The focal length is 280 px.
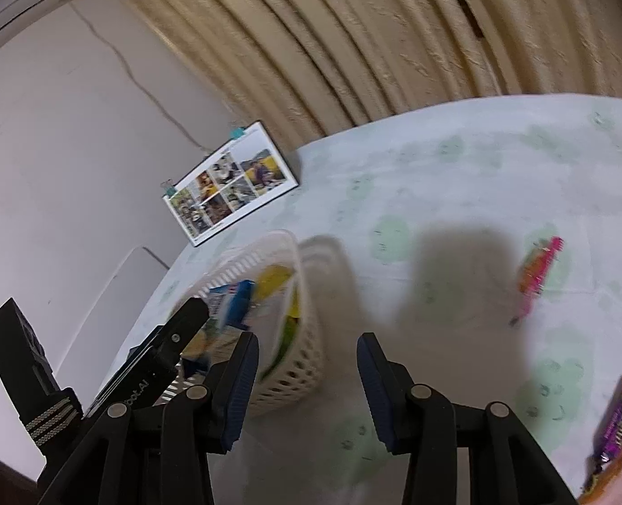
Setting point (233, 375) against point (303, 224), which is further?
point (303, 224)

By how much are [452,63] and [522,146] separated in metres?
0.522

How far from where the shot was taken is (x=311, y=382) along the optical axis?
17.2cm

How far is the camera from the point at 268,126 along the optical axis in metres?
1.123

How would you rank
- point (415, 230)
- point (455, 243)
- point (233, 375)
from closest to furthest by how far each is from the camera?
point (233, 375)
point (455, 243)
point (415, 230)

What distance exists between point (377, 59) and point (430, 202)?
2.071 feet

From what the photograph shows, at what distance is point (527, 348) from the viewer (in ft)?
0.411

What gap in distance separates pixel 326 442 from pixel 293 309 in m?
0.098

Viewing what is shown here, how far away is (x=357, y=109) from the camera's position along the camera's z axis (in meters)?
0.843

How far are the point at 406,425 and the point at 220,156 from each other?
0.526 m

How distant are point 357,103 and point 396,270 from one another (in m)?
0.788

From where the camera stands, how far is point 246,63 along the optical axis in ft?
2.929

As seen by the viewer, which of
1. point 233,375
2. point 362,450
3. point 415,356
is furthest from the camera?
point 415,356

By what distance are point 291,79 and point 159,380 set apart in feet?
3.262

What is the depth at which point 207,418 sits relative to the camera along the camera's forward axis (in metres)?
0.066

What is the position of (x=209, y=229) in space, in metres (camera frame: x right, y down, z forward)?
(-0.219, -0.052, 0.566)

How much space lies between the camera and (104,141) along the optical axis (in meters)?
0.782

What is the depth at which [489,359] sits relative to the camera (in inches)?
5.41

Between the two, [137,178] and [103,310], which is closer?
[103,310]

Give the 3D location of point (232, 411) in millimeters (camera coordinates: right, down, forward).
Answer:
(-24, 48, 70)

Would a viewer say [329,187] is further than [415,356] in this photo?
Yes

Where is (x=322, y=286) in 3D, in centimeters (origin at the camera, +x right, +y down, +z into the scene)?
(1.2, 3.4, 27.5)

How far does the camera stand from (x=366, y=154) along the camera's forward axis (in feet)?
1.391
